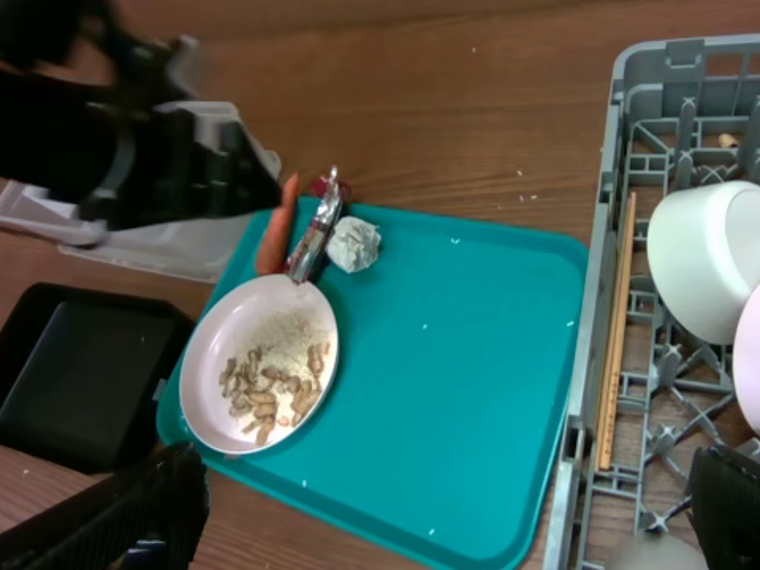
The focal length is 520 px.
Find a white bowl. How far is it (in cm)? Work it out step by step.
Position in the image: (725, 238)
Edge pixels: (665, 199), (755, 286)
Span in the image = sqrt((755 - 665)^2 + (286 - 199)^2) = 125 px
Real span ≈ 8.4 cm
Depth = focal length * real span / span in the image = 520 * 8.4 / 125 = 34.9 cm
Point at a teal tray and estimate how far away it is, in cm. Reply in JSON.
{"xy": [415, 461], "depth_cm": 44.6}
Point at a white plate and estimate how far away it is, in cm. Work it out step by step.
Position in the image: (268, 298)
Edge pixels: (231, 453), (286, 278)
Span in the image = sqrt((286 - 231)^2 + (453 - 278)^2) = 183 px
Real span ≈ 18.3 cm
Depth = focal length * real span / span in the image = 520 * 18.3 / 183 = 52.0 cm
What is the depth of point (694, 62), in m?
0.441
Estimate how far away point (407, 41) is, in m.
0.696
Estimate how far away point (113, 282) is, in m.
0.665
